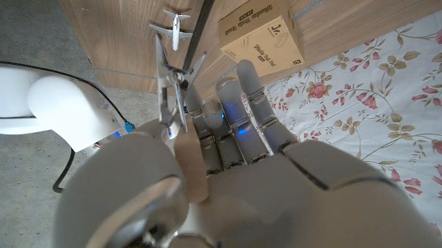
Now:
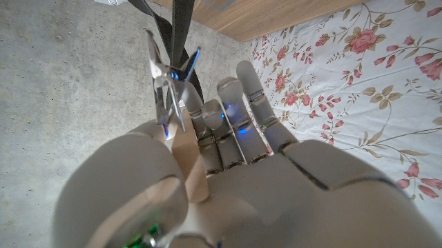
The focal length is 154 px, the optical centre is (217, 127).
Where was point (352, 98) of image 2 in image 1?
[328, 130]
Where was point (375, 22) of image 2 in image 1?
[321, 77]
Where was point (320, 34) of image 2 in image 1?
[287, 88]
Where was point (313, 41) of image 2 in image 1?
[283, 94]
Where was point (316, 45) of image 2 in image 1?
[286, 96]
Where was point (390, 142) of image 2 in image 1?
[369, 157]
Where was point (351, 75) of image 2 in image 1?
[320, 114]
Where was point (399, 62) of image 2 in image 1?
[348, 100]
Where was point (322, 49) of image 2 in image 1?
[292, 98]
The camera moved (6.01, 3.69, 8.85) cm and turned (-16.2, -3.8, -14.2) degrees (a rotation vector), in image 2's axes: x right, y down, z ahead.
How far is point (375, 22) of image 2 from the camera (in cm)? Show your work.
Match in image 1: (321, 77)
Lens distortion: small, but non-square pixels can throw off triangulation
Depth ≈ 40.0 cm
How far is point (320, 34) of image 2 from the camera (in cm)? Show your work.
Match in image 1: (287, 88)
Lens distortion: small, but non-square pixels can throw off triangulation
Depth ≈ 53.2 cm
